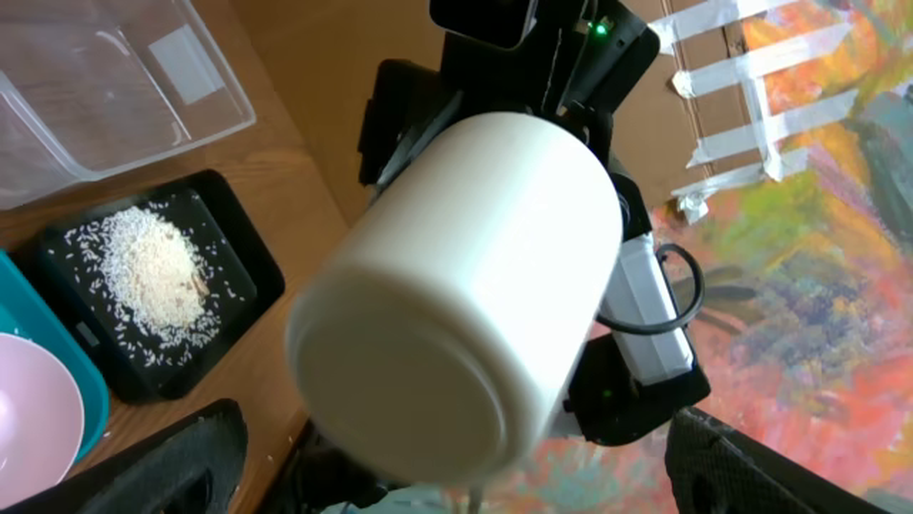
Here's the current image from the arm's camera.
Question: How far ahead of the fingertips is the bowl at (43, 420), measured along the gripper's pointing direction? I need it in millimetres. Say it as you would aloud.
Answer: one hundred seventy-four millimetres

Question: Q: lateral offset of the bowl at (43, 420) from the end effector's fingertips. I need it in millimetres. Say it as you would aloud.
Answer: left: two hundred ninety-eight millimetres

